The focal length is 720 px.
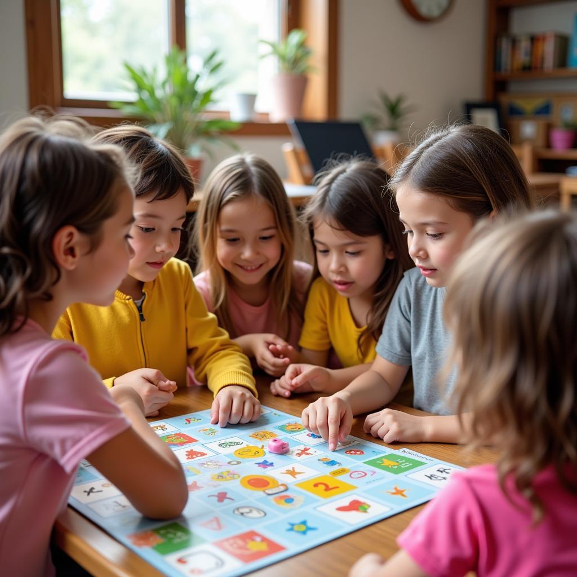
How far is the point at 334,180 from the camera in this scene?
66.8 inches

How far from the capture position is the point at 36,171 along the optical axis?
2.74 ft

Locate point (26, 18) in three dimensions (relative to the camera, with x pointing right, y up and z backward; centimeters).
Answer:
(-106, 109, -291)

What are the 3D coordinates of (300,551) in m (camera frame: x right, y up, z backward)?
(0.01, -0.29, -0.79)

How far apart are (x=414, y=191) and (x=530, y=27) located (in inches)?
158

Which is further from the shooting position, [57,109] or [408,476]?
[57,109]

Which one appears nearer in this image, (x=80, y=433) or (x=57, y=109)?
(x=80, y=433)

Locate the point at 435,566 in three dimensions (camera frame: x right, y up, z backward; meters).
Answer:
(0.13, -0.25, -0.64)

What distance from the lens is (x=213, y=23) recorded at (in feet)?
12.1

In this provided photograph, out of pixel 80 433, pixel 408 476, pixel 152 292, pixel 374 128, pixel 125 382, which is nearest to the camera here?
pixel 80 433

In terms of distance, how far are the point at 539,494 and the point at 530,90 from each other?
15.4 feet

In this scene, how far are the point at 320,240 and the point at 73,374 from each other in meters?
0.94

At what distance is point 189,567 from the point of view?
758mm

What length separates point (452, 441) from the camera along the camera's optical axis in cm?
116

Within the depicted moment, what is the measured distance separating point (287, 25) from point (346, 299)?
2.71m

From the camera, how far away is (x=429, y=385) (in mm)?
1454

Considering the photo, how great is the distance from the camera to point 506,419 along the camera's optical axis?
64 cm

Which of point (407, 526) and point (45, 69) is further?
point (45, 69)

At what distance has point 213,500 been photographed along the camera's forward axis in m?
0.92

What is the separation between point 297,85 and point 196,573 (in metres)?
3.38

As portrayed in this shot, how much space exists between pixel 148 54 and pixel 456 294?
317cm

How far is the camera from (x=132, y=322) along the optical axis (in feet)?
4.84

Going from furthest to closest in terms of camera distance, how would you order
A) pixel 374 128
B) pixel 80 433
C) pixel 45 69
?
pixel 374 128
pixel 45 69
pixel 80 433
